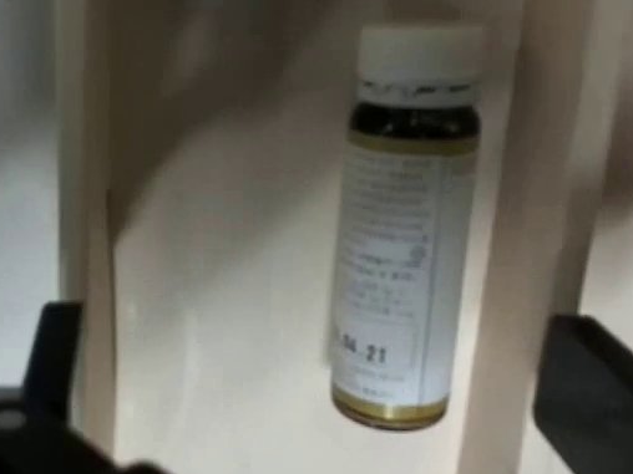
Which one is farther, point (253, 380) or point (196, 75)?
point (253, 380)

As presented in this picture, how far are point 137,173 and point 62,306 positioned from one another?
0.156 ft

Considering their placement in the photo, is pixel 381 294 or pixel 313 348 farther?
pixel 313 348

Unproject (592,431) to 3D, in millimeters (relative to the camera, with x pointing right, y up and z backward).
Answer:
(42, -30, -152)

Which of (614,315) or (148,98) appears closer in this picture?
(148,98)

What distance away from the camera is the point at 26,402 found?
0.117 meters

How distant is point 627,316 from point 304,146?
7.7cm

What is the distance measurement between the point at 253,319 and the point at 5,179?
6.1cm

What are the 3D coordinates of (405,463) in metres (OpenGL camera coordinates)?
(0.019, -0.051, -0.213)

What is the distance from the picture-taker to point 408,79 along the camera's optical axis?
0.538 ft

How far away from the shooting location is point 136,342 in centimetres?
19.9

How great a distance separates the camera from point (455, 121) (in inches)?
6.51

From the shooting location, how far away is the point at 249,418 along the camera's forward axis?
20.8 centimetres

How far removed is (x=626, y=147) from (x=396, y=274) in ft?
0.188

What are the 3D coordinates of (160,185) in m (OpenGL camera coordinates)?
(-0.033, 0.011, -0.188)

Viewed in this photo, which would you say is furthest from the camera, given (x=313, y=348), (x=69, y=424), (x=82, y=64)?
(x=313, y=348)

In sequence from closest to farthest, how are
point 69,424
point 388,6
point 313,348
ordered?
1. point 69,424
2. point 388,6
3. point 313,348

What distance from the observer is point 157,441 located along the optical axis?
0.208 meters

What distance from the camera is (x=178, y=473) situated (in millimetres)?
211

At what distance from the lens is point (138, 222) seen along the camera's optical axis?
190 mm

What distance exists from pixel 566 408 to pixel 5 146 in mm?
117

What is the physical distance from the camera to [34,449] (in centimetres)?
10.6
